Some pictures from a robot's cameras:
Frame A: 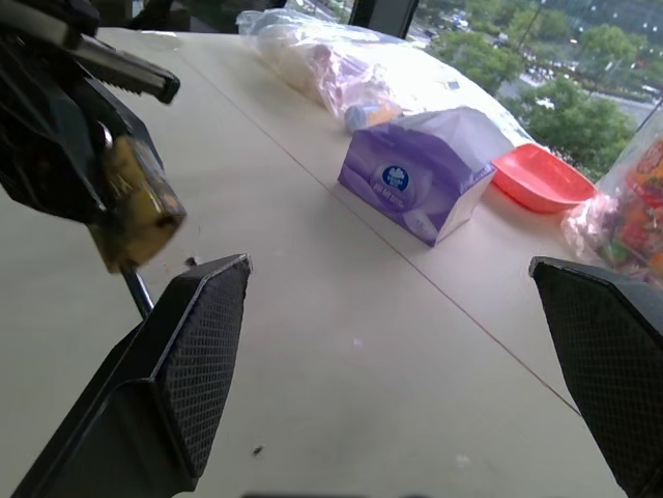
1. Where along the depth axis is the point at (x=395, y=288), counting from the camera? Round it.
About 31 cm
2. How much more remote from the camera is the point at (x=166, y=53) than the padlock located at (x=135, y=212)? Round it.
About 46 cm
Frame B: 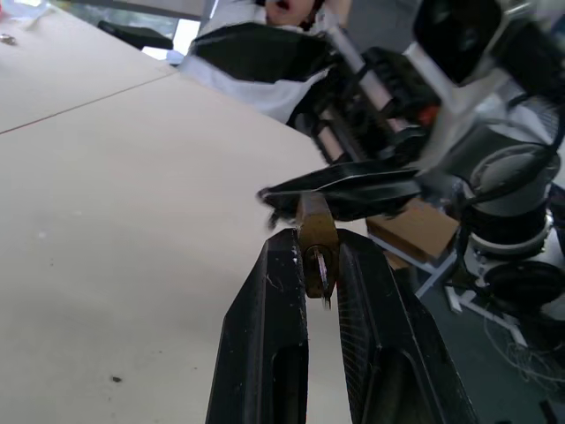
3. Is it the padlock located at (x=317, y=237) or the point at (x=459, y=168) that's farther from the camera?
The point at (x=459, y=168)
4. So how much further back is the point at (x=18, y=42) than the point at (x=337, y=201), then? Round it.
About 29 cm
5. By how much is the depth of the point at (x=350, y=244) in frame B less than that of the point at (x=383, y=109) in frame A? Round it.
37 cm
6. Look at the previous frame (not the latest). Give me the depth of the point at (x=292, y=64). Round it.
About 54 cm
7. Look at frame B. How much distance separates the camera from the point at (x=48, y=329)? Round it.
About 18 cm
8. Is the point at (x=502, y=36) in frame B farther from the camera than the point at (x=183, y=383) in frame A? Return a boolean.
True
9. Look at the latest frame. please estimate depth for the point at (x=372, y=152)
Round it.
About 15 cm
